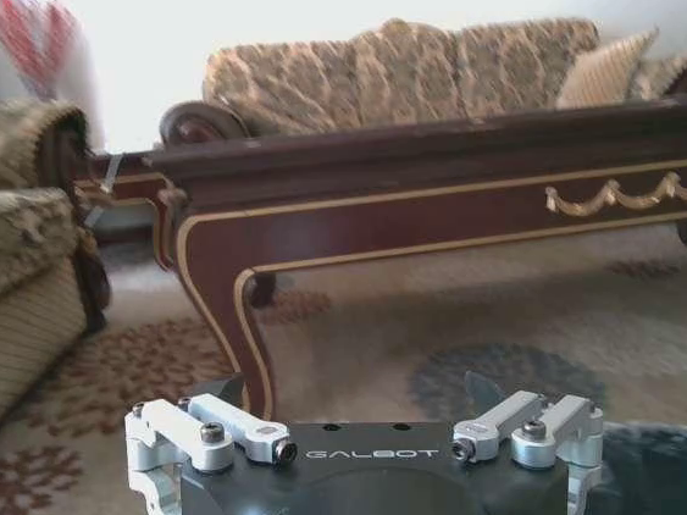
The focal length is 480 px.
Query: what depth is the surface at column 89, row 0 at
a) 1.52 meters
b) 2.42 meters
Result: b) 2.42 meters
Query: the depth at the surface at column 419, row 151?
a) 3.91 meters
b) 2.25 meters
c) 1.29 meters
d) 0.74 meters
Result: d) 0.74 meters
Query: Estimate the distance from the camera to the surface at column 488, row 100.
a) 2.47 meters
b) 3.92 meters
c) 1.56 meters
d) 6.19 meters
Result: a) 2.47 meters
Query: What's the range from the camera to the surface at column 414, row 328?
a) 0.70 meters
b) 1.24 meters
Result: b) 1.24 meters
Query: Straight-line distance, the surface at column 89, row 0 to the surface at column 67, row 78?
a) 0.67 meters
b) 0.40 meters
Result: b) 0.40 meters
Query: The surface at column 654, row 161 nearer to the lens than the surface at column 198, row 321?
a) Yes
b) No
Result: a) Yes
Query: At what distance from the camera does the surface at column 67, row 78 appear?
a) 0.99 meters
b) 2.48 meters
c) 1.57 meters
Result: b) 2.48 meters
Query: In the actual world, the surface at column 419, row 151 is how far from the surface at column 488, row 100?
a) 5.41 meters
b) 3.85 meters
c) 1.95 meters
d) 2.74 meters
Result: c) 1.95 meters
